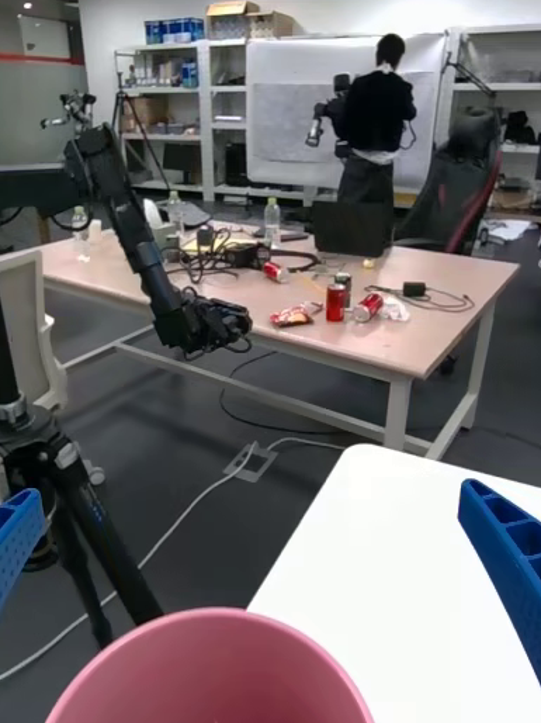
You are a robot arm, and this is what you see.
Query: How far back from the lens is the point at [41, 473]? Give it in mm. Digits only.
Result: 683
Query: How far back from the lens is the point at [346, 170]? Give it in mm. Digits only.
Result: 4357
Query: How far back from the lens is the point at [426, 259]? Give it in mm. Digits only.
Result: 2181
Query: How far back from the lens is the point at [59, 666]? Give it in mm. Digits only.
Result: 1399
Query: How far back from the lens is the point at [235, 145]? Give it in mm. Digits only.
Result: 6698
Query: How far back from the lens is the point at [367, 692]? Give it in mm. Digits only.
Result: 518
